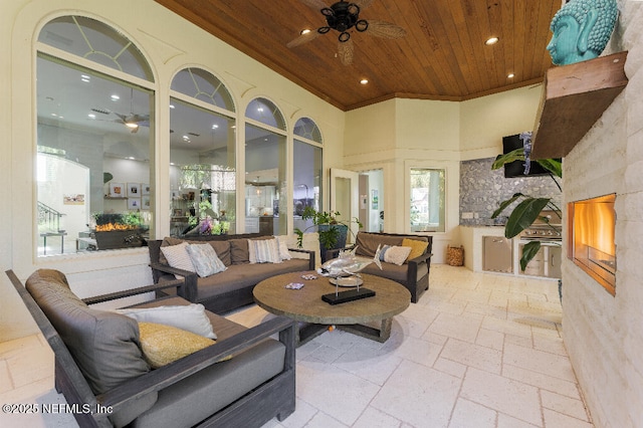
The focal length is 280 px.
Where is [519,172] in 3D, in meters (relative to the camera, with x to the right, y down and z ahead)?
(3.87, -0.81, 5.46)

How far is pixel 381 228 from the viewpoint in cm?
824

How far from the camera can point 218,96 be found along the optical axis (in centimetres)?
444

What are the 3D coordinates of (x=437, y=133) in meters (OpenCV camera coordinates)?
(2.62, -1.82, 6.31)

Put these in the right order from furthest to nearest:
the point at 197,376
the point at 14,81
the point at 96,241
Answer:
the point at 96,241, the point at 14,81, the point at 197,376

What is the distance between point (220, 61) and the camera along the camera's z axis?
14.1ft

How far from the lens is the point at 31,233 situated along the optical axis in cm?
270

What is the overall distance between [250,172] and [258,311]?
2618 mm

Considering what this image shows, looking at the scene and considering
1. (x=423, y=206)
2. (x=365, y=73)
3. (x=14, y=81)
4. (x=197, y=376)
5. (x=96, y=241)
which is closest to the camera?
(x=197, y=376)

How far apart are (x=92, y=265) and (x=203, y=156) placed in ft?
7.53

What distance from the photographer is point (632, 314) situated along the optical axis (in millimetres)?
1088

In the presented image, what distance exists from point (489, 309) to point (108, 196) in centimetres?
498

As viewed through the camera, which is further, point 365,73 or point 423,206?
point 423,206

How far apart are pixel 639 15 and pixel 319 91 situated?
222 inches

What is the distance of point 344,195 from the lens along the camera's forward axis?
707 cm

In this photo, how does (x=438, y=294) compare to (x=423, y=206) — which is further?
(x=423, y=206)

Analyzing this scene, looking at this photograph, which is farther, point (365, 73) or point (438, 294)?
point (365, 73)

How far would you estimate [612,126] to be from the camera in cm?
132

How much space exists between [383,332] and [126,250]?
3.09 m

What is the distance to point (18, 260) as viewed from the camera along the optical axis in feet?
8.61

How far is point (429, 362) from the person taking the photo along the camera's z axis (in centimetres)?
224

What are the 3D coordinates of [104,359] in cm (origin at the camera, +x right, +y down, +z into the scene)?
(-78, 52, 101)

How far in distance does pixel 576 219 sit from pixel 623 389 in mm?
1392
